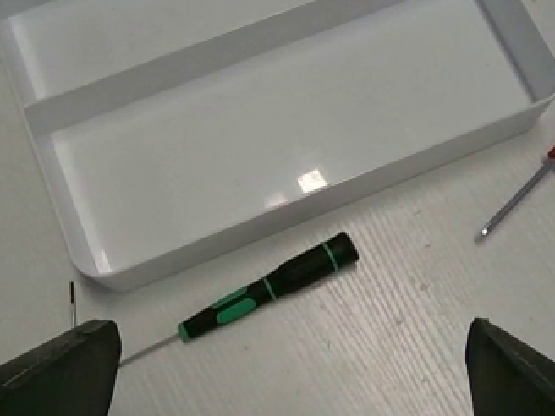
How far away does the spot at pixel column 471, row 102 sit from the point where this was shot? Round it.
37 centimetres
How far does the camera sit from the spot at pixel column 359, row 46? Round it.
39 centimetres
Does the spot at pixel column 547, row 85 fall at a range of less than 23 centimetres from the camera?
No
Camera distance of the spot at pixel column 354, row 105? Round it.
38 centimetres
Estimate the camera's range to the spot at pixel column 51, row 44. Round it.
40 centimetres
